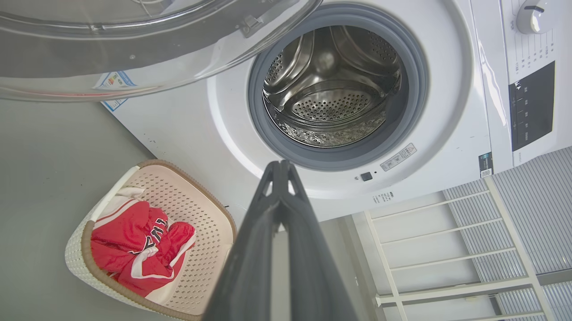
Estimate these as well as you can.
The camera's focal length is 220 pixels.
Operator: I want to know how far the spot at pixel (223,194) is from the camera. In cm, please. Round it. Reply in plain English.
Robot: The distance between the lens and the spot at pixel (223,194) is 62 cm.
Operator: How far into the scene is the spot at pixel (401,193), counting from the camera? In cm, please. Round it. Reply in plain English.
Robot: The estimated depth of the spot at pixel (401,193) from the camera is 51 cm.
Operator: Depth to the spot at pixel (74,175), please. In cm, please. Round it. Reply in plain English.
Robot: Seen from the camera, the spot at pixel (74,175) lies at a depth of 43 cm.
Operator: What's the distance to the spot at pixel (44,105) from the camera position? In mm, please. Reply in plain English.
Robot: The distance between the lens and the spot at pixel (44,105) is 426 mm.
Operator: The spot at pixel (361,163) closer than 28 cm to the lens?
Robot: no
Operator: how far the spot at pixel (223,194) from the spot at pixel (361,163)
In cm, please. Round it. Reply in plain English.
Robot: The segment joining the spot at pixel (223,194) and the spot at pixel (361,163) has a length of 38 cm.
